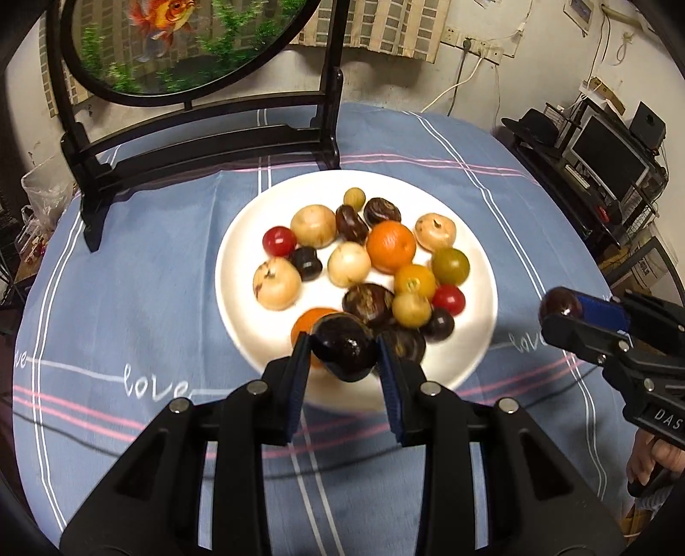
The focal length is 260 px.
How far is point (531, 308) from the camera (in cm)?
24.7
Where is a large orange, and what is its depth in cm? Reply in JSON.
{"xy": [391, 244], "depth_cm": 22.3}
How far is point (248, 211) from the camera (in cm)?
24.0
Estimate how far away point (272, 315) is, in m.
0.211
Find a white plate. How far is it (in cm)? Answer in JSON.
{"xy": [260, 332], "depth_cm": 19.0}
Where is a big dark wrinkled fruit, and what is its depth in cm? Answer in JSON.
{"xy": [343, 342], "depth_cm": 10.9}
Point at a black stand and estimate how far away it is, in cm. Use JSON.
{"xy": [277, 143], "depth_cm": 30.4}
